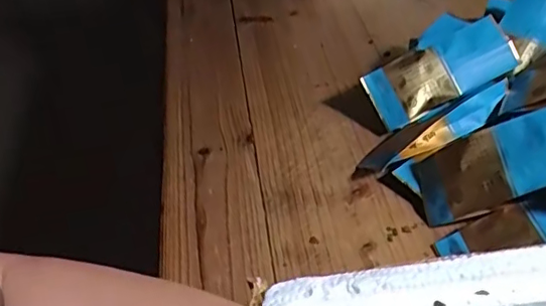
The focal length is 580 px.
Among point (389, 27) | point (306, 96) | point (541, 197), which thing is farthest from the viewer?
point (389, 27)

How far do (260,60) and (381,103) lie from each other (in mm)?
226

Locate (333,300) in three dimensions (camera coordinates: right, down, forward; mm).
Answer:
(36, 88, 342)

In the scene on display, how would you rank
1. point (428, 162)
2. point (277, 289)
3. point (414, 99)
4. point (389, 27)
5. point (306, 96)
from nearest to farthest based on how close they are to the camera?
point (277, 289) < point (428, 162) < point (414, 99) < point (306, 96) < point (389, 27)

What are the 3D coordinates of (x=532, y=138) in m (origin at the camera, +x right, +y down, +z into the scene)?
(0.182, -0.010, 0.400)

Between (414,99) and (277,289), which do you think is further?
(414,99)

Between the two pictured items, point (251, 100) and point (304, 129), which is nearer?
point (304, 129)

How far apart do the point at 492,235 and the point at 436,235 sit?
4.5 centimetres

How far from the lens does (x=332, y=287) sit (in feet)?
1.129

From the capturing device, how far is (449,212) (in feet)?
1.416

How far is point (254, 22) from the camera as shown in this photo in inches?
29.47

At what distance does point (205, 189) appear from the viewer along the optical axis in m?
0.493

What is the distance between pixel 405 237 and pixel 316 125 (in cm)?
16.2

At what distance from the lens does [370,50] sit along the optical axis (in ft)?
2.202

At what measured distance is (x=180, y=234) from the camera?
47.4cm

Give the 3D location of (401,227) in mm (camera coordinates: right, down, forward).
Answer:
(99, 58, 444)

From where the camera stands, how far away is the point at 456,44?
517 mm

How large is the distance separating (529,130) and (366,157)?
14.8 centimetres

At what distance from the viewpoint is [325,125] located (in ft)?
1.840

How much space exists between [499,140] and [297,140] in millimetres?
192

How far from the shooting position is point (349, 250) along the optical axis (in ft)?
1.434

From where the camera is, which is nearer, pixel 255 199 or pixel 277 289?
pixel 277 289

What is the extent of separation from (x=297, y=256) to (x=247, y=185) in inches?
3.56
